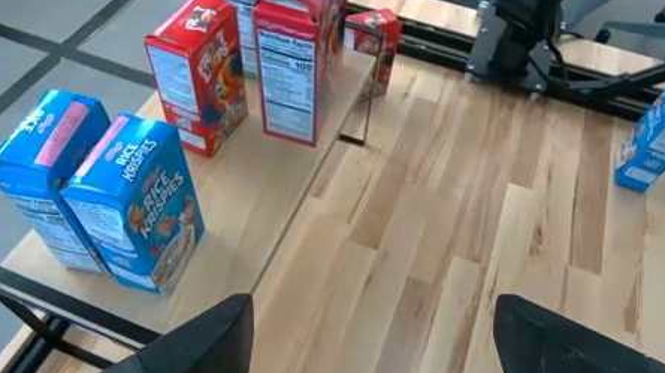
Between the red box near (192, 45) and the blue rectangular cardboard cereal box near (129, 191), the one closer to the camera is the blue rectangular cardboard cereal box.
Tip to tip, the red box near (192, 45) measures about 131 millimetres.
